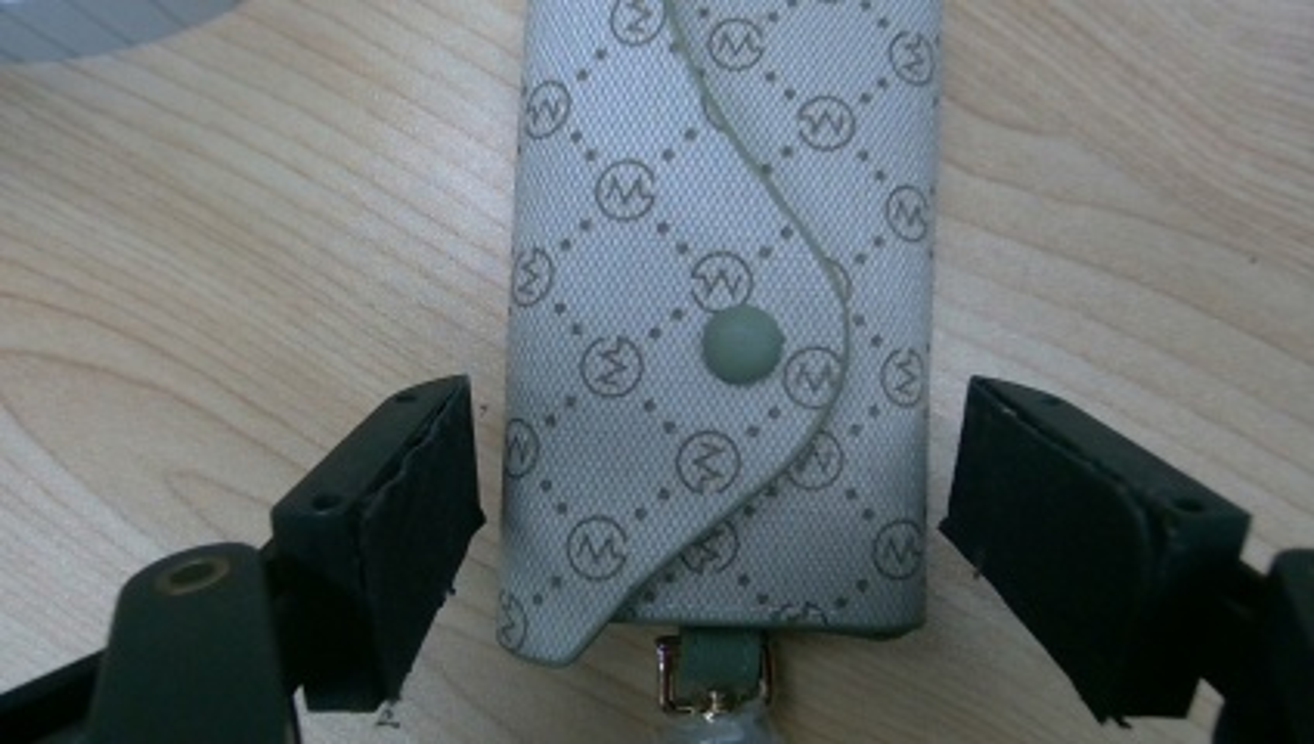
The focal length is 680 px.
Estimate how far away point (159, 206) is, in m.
0.117
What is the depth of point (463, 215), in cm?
11.6
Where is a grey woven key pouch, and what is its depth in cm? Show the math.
Position in the image: (720, 311)
Edge pixels: (511, 325), (927, 337)
Apparent span = √((927 − 511)² + (337 − 325)²) = 416 px
True span ≈ 6.0 cm
Depth = focal length × true span ÷ apparent span = 680 × 6.0 ÷ 416 = 9.8 cm
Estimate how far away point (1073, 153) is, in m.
0.116
